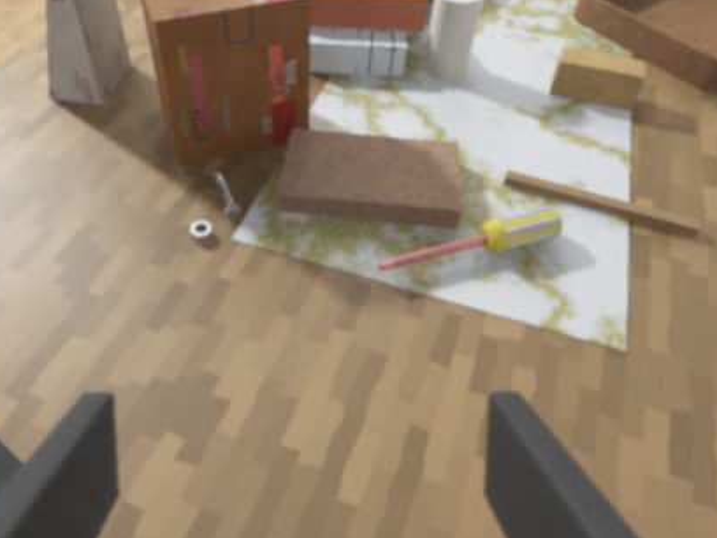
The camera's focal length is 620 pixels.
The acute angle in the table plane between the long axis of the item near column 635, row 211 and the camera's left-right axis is 20°.
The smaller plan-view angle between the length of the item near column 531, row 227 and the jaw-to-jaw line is 19°.
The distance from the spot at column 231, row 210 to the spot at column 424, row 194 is 131 mm.
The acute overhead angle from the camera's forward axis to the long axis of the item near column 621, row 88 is 78°.
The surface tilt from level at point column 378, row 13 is 71°.
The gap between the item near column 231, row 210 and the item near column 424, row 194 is 24 mm.
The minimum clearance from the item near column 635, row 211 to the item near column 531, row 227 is 28 mm.
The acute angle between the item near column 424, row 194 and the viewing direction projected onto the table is 89°.
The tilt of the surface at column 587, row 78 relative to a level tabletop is 90°.
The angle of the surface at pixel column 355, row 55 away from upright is 0°.
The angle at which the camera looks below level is 50°.
